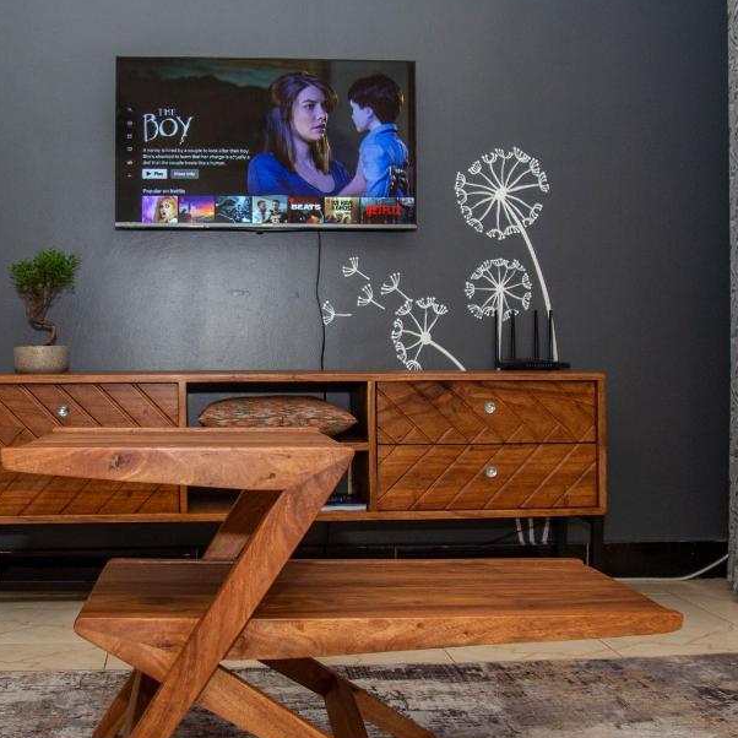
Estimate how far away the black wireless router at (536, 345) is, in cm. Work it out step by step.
Endpoints: (494, 366), (570, 366)
Actual size ≈ 24.7 cm
Apparent size = 570 − 494 = 76 px
Focal length ≈ 1050 px
Distance = focal length × actual size / apparent size = 1050 × 24.7 / 76 = 341.2 cm
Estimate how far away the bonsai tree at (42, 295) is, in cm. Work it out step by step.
Endpoints: (48, 248), (48, 344)
Actual size ≈ 29.4 cm
Apparent size = 344 − 248 = 96 px
Distance = focal length × actual size / apparent size = 1050 × 29.4 / 96 = 321.6 cm
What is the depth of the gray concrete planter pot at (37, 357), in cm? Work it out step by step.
Endpoints: (13, 359), (68, 359)
Actual size ≈ 16.5 cm
Apparent size = 68 − 13 = 55 px
Distance = focal length × actual size / apparent size = 1050 × 16.5 / 55 = 315.0 cm
